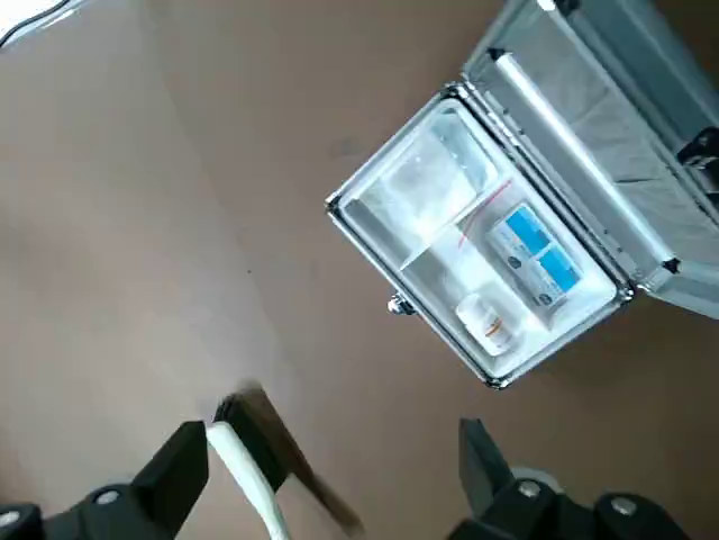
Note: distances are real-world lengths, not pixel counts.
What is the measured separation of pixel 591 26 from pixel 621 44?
1.6cm

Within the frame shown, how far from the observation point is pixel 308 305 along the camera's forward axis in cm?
55.6

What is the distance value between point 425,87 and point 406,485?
52.0 centimetres

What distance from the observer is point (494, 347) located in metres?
0.422

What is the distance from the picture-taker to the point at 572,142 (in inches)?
13.54

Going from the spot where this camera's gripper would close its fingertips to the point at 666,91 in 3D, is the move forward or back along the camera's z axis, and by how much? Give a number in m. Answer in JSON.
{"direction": "forward", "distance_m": 0.045}

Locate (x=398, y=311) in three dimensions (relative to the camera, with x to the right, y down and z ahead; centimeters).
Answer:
(3.7, 3.9, 43.2)

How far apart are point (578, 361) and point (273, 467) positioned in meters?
0.430

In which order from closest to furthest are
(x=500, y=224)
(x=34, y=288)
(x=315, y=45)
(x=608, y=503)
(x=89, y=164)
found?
(x=608, y=503)
(x=500, y=224)
(x=315, y=45)
(x=89, y=164)
(x=34, y=288)

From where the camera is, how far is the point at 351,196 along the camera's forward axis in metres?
0.397

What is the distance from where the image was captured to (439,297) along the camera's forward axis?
433 mm

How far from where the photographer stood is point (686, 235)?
304mm

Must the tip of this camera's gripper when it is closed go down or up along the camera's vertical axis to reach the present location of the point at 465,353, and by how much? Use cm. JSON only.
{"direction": "down", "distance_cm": 2.5}

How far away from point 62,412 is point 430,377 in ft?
1.850

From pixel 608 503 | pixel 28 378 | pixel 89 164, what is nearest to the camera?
pixel 608 503

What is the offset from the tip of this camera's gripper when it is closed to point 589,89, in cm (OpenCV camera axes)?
(15.2, -16.9, 11.5)

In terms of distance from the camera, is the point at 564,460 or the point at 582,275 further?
the point at 564,460

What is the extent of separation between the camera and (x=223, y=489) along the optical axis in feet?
2.165

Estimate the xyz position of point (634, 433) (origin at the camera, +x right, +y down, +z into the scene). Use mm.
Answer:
(342, 203, 541)

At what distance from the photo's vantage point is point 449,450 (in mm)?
585

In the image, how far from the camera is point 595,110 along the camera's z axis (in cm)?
28.1

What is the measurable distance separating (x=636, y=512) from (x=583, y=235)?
0.329 metres

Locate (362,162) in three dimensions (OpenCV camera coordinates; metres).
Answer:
(0.002, -0.125, 0.498)

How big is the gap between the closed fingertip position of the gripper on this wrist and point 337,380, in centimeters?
43.4

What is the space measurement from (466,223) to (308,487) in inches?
18.32

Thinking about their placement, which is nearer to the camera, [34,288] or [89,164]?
[89,164]
